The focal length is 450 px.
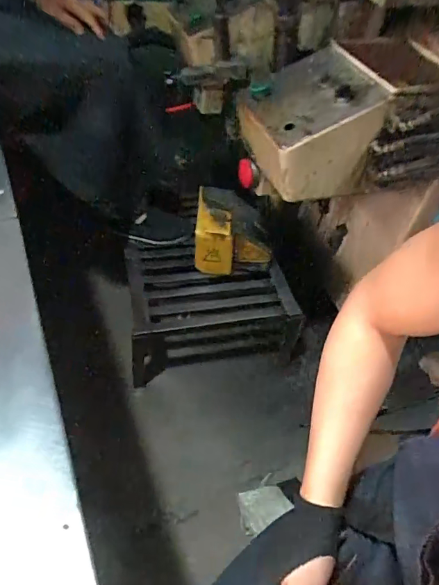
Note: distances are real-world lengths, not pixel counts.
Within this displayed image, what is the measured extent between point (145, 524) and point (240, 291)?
2.072ft

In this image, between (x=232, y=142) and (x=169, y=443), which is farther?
(x=169, y=443)

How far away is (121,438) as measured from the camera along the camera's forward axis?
1.185 meters

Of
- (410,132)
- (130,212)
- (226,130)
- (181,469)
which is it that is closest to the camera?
(410,132)

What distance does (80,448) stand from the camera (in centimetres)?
113.8

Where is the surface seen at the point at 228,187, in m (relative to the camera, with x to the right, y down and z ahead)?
(0.028, -0.309, 1.321)

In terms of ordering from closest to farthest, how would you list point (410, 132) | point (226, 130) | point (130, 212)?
point (410, 132), point (226, 130), point (130, 212)

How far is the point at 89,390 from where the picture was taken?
1.199 m

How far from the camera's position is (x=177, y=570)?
1018 mm

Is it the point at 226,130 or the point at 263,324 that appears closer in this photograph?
the point at 226,130

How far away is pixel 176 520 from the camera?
1098 millimetres

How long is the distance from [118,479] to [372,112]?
3.267ft

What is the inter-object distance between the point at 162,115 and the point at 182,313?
51.1 centimetres

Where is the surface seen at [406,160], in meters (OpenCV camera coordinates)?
(0.338, -0.237, 0.811)

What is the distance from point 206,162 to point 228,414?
722mm

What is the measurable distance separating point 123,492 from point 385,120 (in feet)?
3.312

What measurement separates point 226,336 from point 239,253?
27.8 centimetres

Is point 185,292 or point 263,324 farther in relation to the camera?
point 263,324

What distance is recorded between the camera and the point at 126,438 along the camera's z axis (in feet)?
3.904

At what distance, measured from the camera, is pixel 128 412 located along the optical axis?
1234 mm

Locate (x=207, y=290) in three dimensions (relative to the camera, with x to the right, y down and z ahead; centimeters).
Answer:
(-3.4, -0.5, 126.5)

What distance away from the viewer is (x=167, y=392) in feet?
4.254

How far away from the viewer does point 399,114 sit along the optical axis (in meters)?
0.825
